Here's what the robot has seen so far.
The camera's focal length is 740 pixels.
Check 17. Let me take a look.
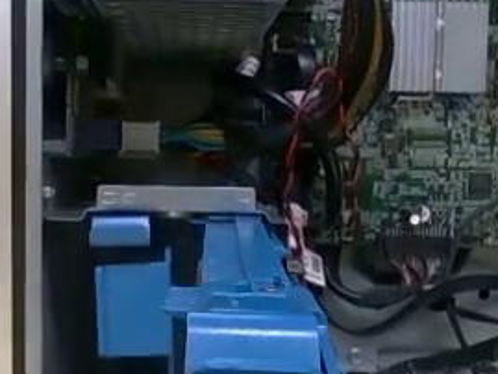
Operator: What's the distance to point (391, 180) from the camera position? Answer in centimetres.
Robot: Maybe 34.7 cm.
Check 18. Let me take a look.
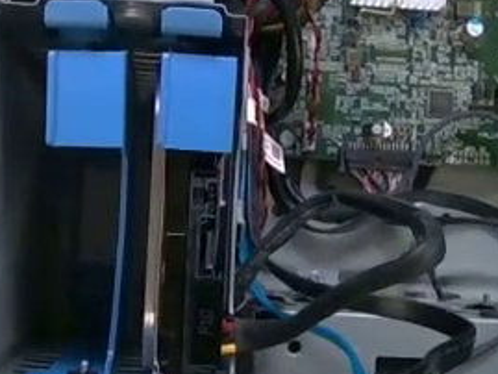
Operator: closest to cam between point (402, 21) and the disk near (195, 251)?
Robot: The closer one is the disk near (195, 251).
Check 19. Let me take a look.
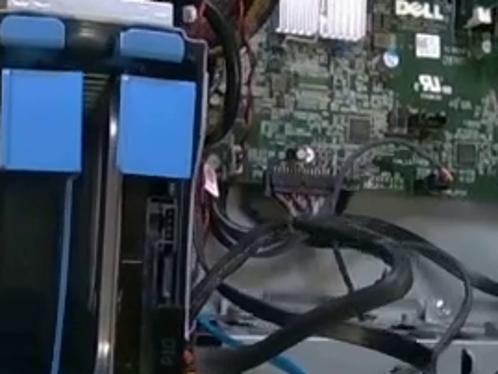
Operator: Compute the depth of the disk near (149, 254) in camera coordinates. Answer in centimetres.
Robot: Depth: 19.7 cm.
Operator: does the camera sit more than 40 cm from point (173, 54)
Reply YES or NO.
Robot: NO
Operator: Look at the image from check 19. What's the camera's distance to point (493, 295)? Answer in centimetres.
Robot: I'd estimate 35.9 cm.
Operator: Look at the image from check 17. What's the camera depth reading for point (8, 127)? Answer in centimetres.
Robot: It's roughly 35.1 cm from the lens.
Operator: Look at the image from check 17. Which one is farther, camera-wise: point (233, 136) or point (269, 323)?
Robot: It's point (233, 136).
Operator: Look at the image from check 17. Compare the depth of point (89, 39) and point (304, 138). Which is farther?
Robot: point (304, 138)
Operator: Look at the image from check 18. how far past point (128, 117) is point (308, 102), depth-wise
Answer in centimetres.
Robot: Just about 14.1 cm.
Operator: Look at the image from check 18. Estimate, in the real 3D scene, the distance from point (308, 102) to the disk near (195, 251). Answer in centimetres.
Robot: Approximately 15.6 cm.
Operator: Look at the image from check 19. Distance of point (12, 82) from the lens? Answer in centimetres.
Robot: Around 18.4 cm.
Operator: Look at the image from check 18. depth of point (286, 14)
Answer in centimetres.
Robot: About 27.0 cm.
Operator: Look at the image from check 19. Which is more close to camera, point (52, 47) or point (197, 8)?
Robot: point (52, 47)
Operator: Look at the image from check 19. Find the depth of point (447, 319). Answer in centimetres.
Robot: 37.7 cm.
